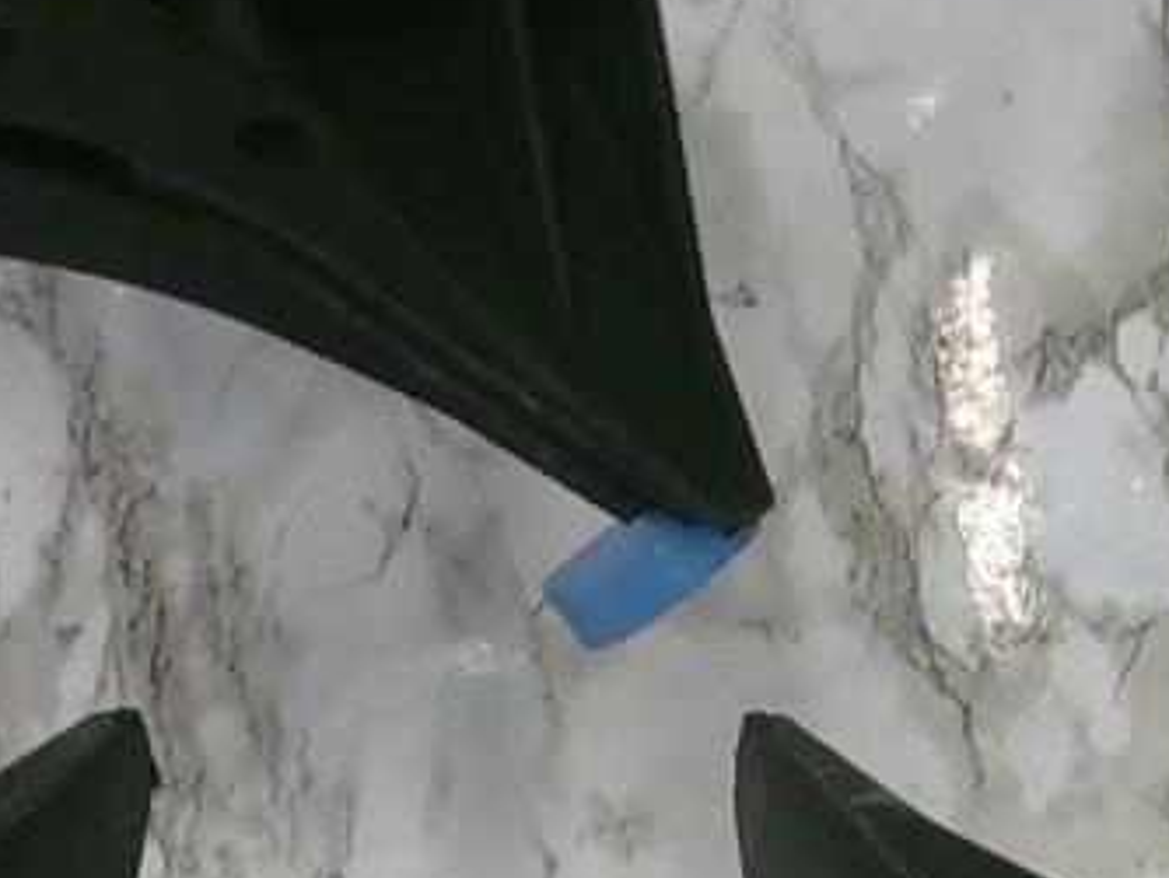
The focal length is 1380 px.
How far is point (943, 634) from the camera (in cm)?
31.1
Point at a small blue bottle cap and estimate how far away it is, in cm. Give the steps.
Location: (652, 561)
Opposite edges: (626, 525), (681, 602)
Span in the image = sqrt((681 - 626)^2 + (602 - 525)^2) = 95 px
Physical span: about 1.3 cm
Depth = focal length * physical span / span in the image = 1380 * 1.3 / 95 = 18.9 cm
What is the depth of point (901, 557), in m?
0.32
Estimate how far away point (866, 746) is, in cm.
30.9
